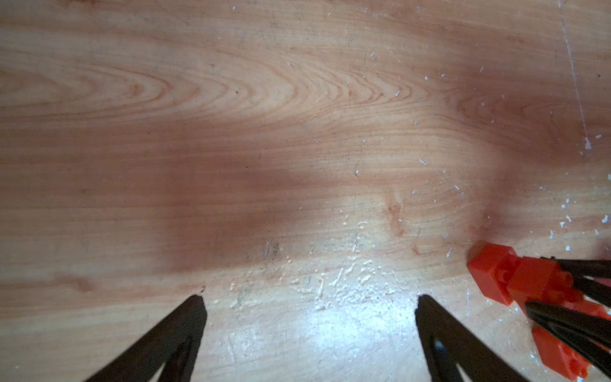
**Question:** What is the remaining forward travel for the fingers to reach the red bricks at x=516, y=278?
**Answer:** about 0.05 m

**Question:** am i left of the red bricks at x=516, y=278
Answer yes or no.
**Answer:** yes

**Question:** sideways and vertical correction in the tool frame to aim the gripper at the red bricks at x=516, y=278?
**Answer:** right 0.16 m, down 0.04 m

